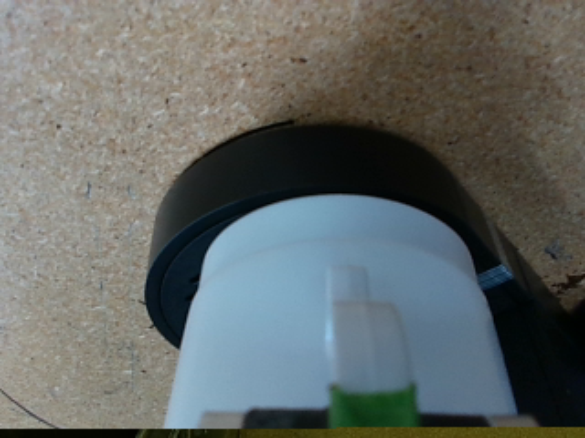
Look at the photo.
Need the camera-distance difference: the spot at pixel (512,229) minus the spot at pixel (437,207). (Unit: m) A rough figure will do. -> Approximately 0.06 m.
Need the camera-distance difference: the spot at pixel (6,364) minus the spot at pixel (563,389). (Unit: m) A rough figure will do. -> Approximately 0.09 m.
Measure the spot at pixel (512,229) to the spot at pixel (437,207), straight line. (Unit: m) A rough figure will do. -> Approximately 0.07 m.
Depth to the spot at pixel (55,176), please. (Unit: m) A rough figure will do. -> Approximately 0.19 m.
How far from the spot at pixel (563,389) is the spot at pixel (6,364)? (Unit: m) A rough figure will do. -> Approximately 0.25 m.
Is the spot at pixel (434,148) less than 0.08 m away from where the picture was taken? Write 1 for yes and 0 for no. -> 0
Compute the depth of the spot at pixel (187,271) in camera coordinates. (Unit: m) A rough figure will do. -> Approximately 0.18 m.
